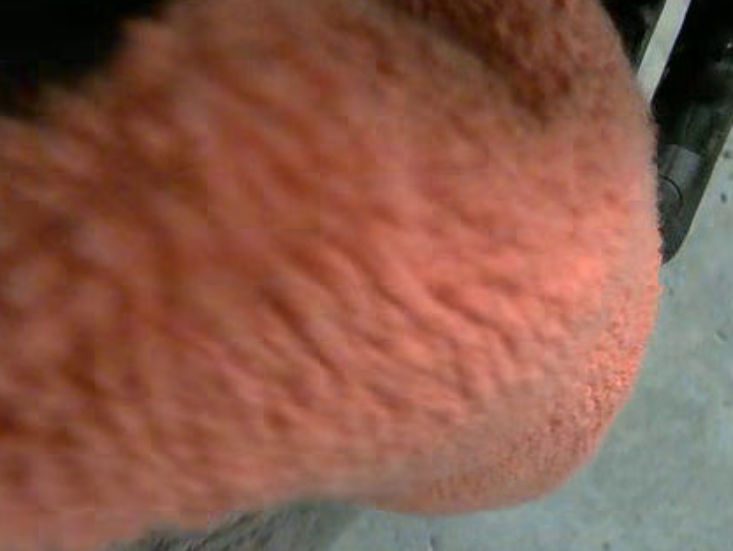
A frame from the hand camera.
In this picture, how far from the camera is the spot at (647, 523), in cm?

About 49.6cm.

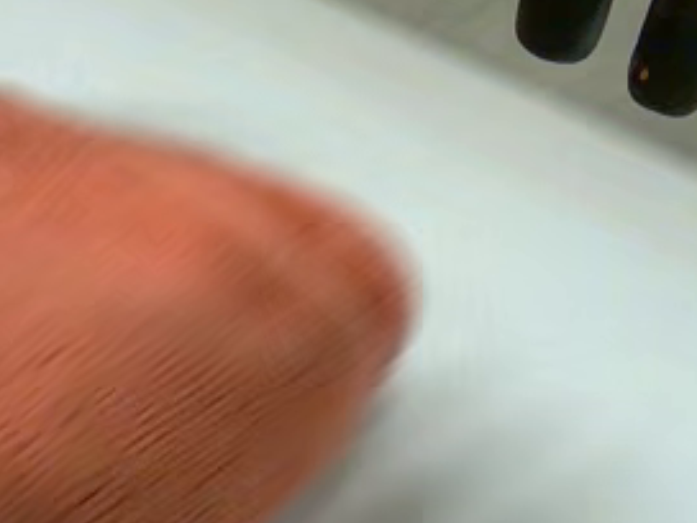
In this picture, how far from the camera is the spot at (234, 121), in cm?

About 40.2cm.

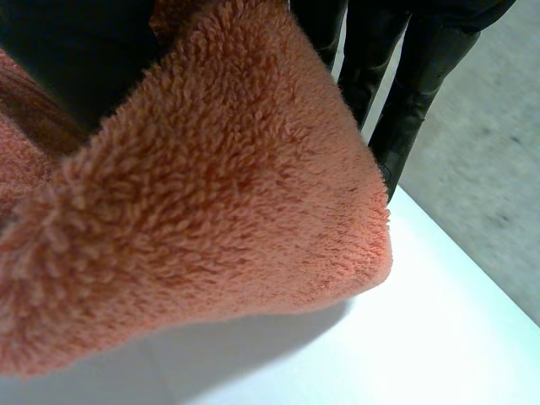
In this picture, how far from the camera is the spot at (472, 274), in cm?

About 45.6cm.

